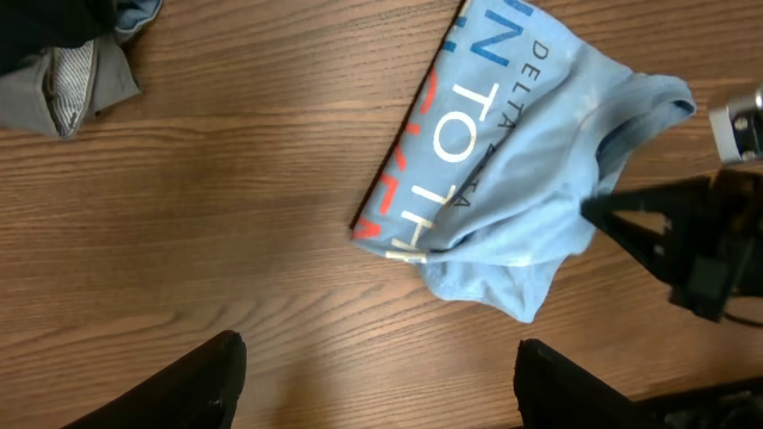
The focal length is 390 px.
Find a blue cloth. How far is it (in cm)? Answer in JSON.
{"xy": [537, 113], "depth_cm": 30.7}
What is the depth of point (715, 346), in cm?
46.7
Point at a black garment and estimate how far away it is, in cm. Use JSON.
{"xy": [41, 23], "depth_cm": 17.4}
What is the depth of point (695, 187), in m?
0.262
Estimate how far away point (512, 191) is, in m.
0.304
